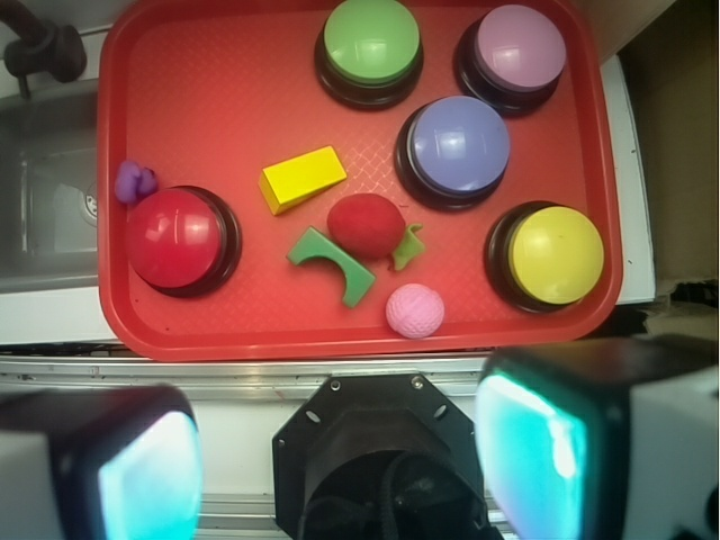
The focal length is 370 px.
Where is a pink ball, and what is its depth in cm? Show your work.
Position in the image: (414, 309)
Opposite edges: (390, 297), (439, 326)
Span in pixels = √((439 - 390)² + (326 - 297)²) = 57 px
Real span ≈ 4.0 cm
Distance from the camera = focal length · real span / span in pixels = 370 · 4.0 / 57 = 26.0 cm
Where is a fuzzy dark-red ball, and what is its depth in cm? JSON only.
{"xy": [367, 224], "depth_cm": 25.5}
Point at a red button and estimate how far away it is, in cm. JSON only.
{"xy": [179, 239], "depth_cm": 25.5}
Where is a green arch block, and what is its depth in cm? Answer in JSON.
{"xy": [341, 261], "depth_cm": 26.4}
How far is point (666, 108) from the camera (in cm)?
29.0
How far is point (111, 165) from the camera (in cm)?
28.0
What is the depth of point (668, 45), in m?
0.277
